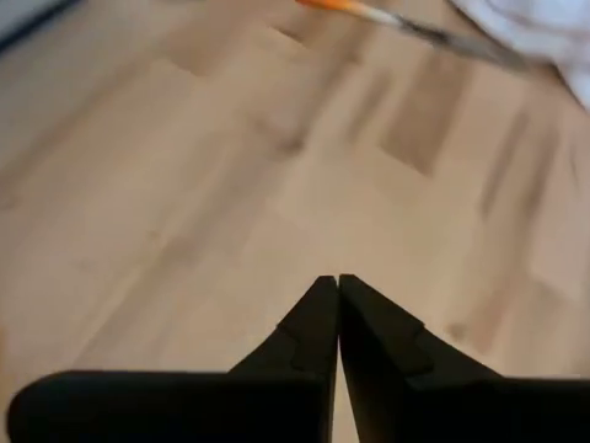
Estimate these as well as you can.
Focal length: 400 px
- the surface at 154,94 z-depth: 0.28 m.
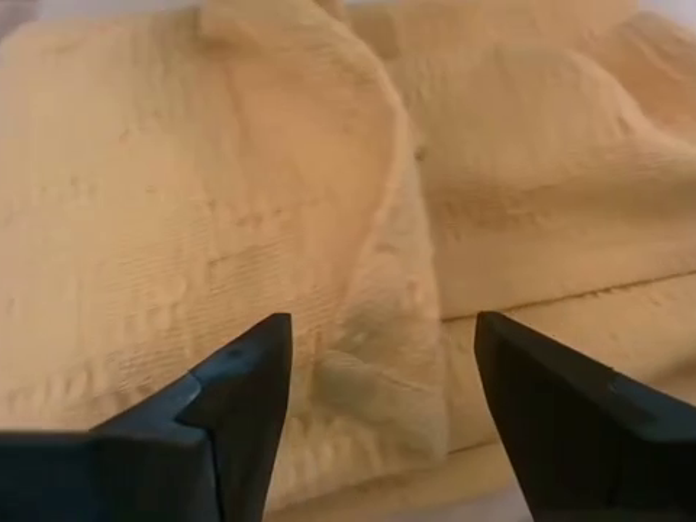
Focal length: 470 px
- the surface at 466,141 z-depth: 0.18 m.
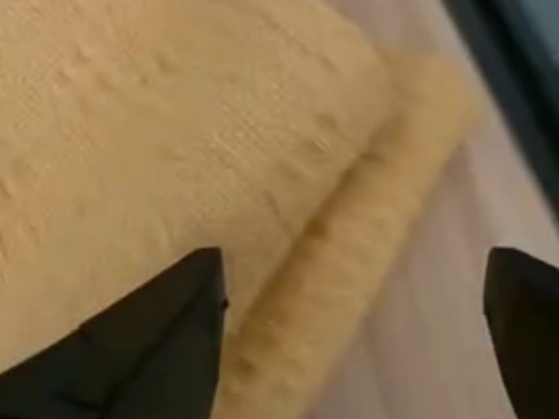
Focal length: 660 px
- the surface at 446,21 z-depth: 0.16 m.
